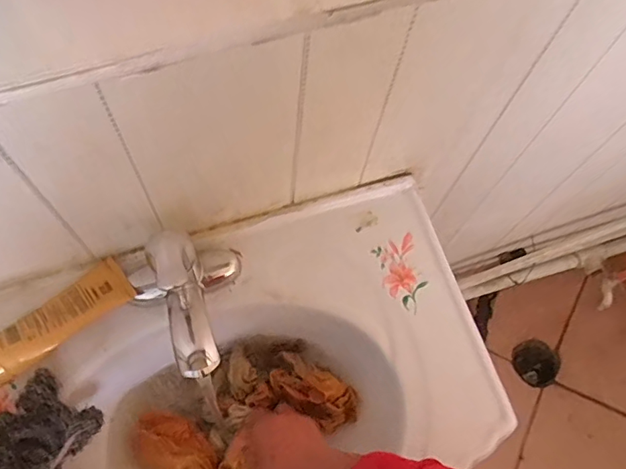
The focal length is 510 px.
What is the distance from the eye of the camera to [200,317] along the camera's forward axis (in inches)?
20.35

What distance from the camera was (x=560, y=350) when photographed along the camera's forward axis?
1.536 m

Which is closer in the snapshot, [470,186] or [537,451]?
[470,186]

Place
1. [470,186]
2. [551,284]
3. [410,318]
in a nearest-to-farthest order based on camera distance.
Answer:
[410,318]
[470,186]
[551,284]

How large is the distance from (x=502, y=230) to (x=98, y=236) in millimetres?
841

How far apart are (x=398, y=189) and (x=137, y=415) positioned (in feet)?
1.419

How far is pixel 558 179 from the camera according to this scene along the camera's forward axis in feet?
3.140

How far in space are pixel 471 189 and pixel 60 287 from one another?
2.023ft

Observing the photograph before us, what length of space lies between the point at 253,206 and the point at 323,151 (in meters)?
0.113

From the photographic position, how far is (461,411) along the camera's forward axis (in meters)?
0.552

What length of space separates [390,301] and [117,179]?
1.068ft

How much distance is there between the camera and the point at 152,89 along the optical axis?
1.300 feet

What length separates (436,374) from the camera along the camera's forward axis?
1.862 ft

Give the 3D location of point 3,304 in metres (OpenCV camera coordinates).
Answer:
(-0.357, 0.081, 0.561)

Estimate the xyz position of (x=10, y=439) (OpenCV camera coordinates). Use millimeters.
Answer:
(-307, 208, 479)

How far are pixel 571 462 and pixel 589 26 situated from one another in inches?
45.67

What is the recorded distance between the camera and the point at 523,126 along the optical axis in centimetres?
70.4

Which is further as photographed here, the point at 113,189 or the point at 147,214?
the point at 147,214

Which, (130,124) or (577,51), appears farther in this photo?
(577,51)

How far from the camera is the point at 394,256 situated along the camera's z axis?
2.034 feet

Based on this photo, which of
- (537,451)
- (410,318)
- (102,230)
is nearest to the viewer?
(102,230)

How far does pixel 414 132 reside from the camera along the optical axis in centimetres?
60.7

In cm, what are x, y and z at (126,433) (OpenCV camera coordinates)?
(-23.3, 24.8, 59.8)
